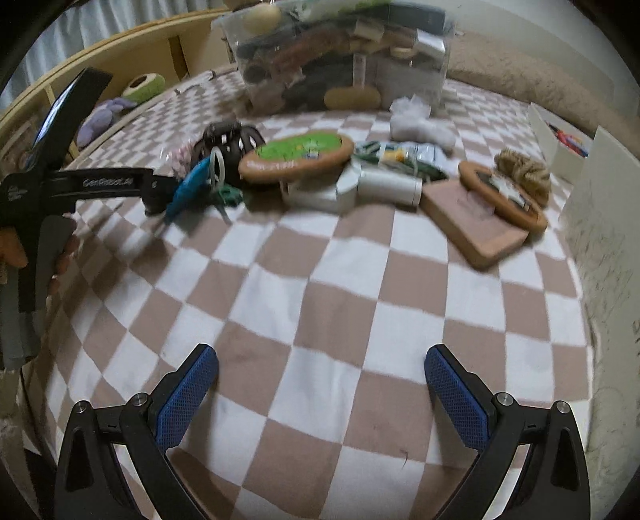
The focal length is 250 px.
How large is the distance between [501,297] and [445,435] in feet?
0.289

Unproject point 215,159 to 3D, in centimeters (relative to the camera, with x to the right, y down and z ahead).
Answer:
(-8.8, -9.5, 17.2)

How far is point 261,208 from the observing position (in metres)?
0.183

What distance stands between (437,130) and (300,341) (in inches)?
9.52

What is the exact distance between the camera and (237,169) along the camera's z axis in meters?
0.197

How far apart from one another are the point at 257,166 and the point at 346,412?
0.168 metres

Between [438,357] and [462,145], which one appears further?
[462,145]

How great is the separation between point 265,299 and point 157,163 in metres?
0.297

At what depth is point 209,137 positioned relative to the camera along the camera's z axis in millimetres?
198

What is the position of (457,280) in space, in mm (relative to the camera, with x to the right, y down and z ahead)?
(81, 3, 132)

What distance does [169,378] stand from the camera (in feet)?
0.247

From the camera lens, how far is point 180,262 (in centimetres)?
15.7

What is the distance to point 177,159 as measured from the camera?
0.719 feet

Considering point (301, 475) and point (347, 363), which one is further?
point (347, 363)

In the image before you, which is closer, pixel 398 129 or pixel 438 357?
pixel 438 357

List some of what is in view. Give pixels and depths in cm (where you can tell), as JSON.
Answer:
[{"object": "wooden block", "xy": [476, 224], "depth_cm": 13.9}, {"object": "white bottle", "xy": [388, 186], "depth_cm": 16.2}, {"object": "white wall", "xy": [608, 240]}, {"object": "white box", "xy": [560, 140]}, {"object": "coaster", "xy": [300, 156], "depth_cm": 16.7}]

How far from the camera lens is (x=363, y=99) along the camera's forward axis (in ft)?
1.019

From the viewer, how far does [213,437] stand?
0.091 m
